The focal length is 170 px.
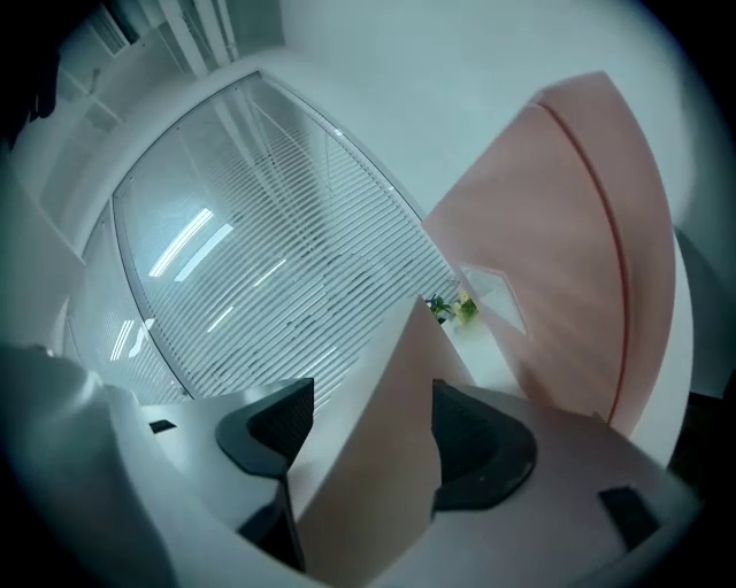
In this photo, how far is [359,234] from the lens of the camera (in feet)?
1.87

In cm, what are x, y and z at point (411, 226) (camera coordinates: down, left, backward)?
(-24.7, -15.4, -60.3)

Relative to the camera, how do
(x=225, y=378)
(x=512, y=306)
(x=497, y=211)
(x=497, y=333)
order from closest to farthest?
(x=497, y=211) → (x=512, y=306) → (x=497, y=333) → (x=225, y=378)

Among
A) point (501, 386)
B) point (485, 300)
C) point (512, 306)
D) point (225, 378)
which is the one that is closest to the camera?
point (512, 306)

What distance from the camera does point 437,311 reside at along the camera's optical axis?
18.48 inches

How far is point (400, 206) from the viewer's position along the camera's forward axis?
0.58 meters

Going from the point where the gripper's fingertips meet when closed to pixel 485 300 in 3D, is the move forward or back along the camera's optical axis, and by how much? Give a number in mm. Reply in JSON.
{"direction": "forward", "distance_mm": 69}

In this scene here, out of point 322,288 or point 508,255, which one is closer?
point 508,255

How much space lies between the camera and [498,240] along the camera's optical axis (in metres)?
0.08

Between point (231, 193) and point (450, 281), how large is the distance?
2.877ft

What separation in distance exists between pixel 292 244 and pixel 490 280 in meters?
0.55

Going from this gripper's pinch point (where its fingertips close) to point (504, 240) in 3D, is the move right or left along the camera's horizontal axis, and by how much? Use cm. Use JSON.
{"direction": "right", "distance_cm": 7.9}

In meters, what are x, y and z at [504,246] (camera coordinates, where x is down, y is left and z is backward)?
(-0.026, -0.074, -0.079)

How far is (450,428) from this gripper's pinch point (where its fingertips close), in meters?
0.06

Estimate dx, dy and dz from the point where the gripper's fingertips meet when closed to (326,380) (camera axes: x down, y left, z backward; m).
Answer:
(0.236, 0.136, -0.430)

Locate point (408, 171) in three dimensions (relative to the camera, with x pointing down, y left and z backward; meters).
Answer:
(-0.445, -0.144, -0.545)

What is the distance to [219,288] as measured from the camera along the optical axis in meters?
0.48

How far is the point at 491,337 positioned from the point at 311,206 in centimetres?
67.1

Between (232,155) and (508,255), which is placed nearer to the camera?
(508,255)

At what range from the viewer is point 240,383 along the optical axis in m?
0.49

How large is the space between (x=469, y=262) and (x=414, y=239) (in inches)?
19.21

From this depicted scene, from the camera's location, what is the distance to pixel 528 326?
103mm

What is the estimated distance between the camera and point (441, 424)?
0.240 feet

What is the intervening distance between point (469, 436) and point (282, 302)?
22.27 inches

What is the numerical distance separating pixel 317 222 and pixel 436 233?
46.4 centimetres

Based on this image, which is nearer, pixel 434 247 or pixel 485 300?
pixel 485 300

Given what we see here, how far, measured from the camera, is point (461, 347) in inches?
16.74
